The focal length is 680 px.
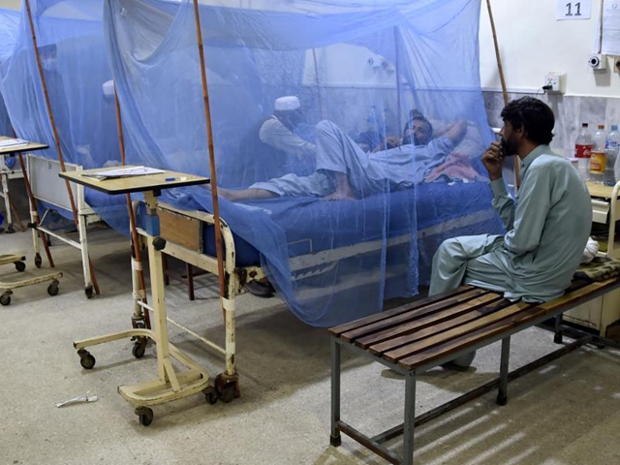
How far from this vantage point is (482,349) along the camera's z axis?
341 centimetres

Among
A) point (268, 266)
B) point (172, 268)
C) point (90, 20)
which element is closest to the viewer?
point (268, 266)

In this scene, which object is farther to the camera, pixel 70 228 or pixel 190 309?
pixel 70 228

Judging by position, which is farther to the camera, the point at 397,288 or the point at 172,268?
the point at 172,268

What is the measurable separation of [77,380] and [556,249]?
2.21 m

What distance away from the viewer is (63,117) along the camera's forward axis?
430 centimetres

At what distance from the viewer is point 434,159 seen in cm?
356

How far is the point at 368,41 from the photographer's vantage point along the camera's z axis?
10.6ft

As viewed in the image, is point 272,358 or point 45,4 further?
point 45,4

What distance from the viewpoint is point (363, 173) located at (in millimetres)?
3235

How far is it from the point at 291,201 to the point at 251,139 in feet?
1.09

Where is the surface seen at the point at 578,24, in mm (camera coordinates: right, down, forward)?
(1481, -1144, 3725)

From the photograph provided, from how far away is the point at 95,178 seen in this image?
2.78 meters

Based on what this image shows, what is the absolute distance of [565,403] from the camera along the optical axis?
2.84 metres

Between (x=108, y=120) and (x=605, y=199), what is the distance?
9.33 feet

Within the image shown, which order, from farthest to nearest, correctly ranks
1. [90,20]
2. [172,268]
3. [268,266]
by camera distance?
[172,268] > [90,20] > [268,266]

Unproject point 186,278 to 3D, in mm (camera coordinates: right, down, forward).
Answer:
(-793, 295, 4334)

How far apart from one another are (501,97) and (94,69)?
2.47 metres

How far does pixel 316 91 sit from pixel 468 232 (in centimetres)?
120

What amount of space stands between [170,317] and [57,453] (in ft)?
4.59

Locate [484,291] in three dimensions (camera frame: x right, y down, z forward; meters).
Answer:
(0.76, 0.25, 2.93)

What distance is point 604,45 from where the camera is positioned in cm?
359

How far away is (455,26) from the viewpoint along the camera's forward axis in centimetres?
364
